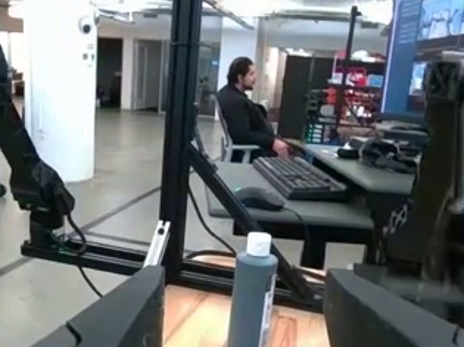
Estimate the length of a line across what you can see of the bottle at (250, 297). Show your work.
True size ≈ 4.5 cm
Edge pixels: (233, 296), (271, 300)
Size in pixels = √((271 - 233)² + (300 - 296)²) = 38 px
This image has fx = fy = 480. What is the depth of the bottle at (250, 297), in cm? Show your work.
Distance from the camera = focal length × true size / size in pixels = 480 × 4.5 / 38 = 56.8 cm
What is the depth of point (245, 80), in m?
3.490
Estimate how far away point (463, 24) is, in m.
1.088
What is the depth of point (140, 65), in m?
5.282
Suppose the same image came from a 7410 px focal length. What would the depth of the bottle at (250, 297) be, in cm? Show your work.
Distance from the camera = focal length × true size / size in pixels = 7410 × 4.5 / 38 = 877.5 cm
